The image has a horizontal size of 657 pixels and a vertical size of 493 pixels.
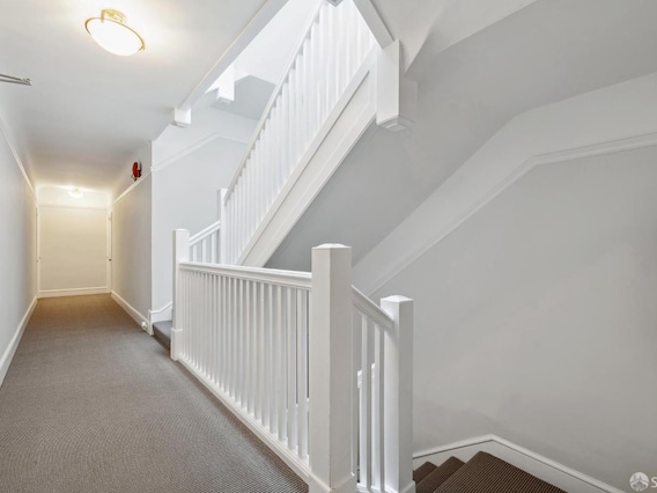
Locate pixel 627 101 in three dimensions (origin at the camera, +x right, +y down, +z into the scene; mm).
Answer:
(1519, -736, 1623)

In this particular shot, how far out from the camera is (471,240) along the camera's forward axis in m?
2.31

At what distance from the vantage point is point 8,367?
9.00ft

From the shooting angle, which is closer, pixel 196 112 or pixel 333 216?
pixel 333 216

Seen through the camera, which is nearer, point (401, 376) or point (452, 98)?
point (401, 376)

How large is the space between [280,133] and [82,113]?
2185 mm

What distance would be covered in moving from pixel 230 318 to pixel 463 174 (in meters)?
1.86

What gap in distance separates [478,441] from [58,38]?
379cm

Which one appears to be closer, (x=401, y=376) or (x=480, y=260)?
(x=401, y=376)

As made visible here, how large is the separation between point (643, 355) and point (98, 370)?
362 cm

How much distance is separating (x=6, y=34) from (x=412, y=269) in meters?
3.08

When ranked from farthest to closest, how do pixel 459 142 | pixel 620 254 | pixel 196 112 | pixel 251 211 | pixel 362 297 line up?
1. pixel 196 112
2. pixel 251 211
3. pixel 459 142
4. pixel 620 254
5. pixel 362 297

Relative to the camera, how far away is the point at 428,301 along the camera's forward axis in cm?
257

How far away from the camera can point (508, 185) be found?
2.11 meters

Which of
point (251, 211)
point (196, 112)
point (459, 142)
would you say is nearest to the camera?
point (459, 142)

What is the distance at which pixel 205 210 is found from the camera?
413 centimetres

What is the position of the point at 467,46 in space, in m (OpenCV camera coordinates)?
(0.61, -0.87, 1.42)

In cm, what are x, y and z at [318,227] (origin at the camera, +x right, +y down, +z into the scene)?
(-7, -15, 255)

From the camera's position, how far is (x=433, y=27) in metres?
1.43

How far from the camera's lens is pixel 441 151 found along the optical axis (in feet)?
6.94

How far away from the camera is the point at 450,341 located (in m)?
2.44

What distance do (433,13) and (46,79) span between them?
2.87m

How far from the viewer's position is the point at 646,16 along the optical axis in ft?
3.95
